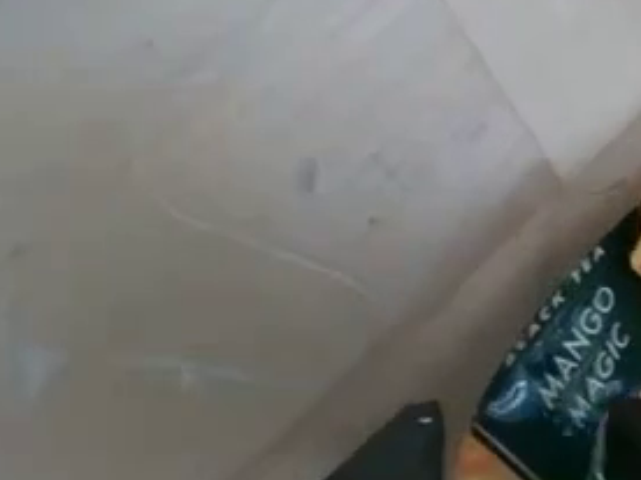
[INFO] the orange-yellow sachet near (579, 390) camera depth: 4 in
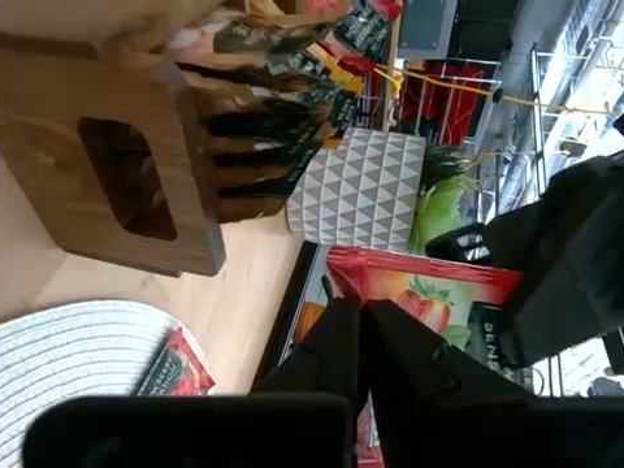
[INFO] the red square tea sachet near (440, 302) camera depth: 5 in
